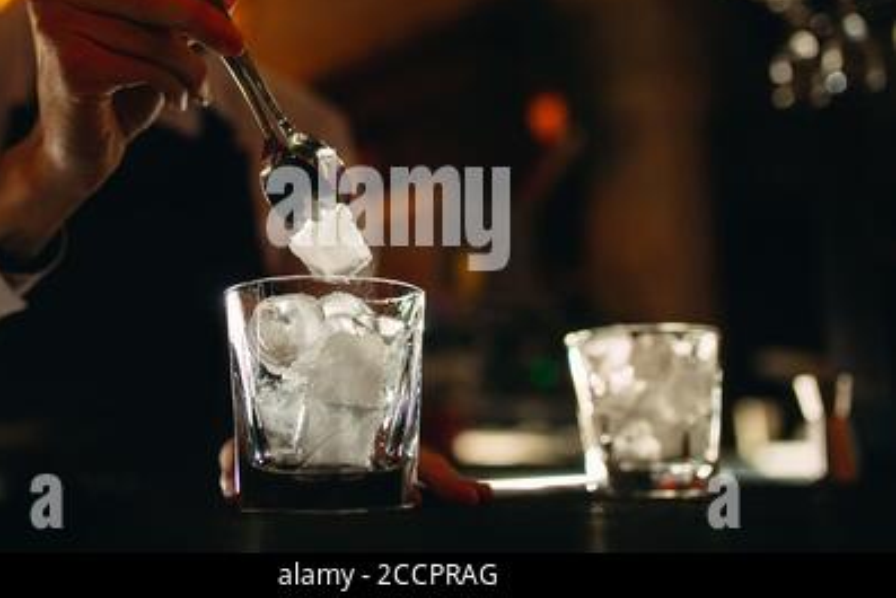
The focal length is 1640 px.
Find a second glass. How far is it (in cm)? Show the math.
Pixel: (648, 407)
Edge pixels: (635, 326), (662, 495)
Apparent size = sqrt((662 - 635)^2 + (495 - 326)^2) = 171 px
Real size ≈ 7.9 cm
Distance = focal length * real size / apparent size = 1640 * 7.9 / 171 = 75.8 cm
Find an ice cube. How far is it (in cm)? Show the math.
Pixel: (330, 244)
Edge pixels: (296, 231), (369, 260)
Apparent size = sqrt((369 - 296)^2 + (260 - 231)^2) = 79 px
Real size ≈ 3.3 cm
Distance = focal length * real size / apparent size = 1640 * 3.3 / 79 = 68.5 cm
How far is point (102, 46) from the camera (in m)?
0.67
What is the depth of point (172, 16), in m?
0.65
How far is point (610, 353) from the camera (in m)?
0.77
